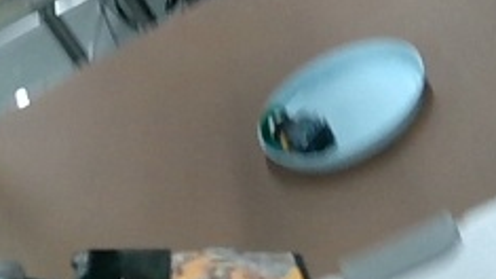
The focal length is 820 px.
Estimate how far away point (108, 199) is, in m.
0.970
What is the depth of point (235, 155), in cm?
90.5
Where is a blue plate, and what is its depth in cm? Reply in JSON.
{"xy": [366, 87], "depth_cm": 86.7}
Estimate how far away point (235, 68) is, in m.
1.082
